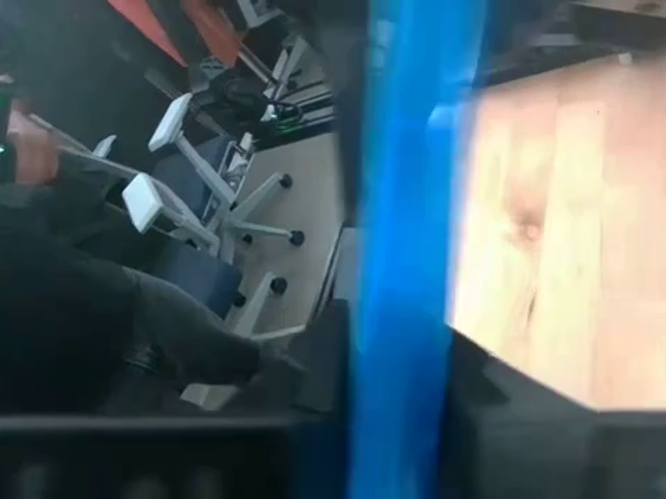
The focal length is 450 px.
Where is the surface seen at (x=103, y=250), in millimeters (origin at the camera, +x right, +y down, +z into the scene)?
(-718, 2, 1402)

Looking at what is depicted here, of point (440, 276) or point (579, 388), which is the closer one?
point (440, 276)

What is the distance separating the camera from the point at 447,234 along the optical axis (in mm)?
65

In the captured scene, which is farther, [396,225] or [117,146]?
[117,146]

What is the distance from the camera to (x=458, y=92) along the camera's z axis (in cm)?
6.1

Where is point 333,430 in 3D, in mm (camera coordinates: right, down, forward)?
(0, 24, 59)

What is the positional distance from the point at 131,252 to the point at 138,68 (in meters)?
1.127

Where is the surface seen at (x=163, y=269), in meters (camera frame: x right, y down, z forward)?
(-0.570, 0.067, 1.510)

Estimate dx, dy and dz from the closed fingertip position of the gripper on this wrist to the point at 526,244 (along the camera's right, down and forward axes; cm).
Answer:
(17.5, -2.3, 32.3)

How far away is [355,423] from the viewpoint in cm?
7.0

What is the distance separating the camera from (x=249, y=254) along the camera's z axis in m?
2.079

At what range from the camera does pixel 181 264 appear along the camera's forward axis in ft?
4.775

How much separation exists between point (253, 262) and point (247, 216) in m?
0.241

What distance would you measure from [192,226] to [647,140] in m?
1.346

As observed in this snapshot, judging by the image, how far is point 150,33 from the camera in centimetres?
215.9

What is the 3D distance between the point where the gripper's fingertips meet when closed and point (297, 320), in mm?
1598

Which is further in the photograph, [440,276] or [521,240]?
[521,240]

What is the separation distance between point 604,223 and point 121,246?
1396 millimetres

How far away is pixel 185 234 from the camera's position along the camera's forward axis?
1559 mm

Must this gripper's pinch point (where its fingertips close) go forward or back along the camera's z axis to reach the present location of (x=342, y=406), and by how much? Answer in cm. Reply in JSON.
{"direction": "back", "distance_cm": 4.3}

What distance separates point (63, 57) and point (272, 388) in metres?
2.295

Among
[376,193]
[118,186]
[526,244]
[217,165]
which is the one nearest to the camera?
[376,193]

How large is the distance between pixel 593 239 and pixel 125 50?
89.31 inches

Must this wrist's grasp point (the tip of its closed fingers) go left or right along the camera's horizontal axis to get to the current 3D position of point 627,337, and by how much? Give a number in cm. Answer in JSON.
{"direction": "right", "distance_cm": 21.6}

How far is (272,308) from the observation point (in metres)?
1.803

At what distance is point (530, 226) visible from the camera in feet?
1.438

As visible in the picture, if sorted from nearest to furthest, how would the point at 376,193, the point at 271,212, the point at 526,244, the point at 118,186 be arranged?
the point at 376,193
the point at 526,244
the point at 118,186
the point at 271,212
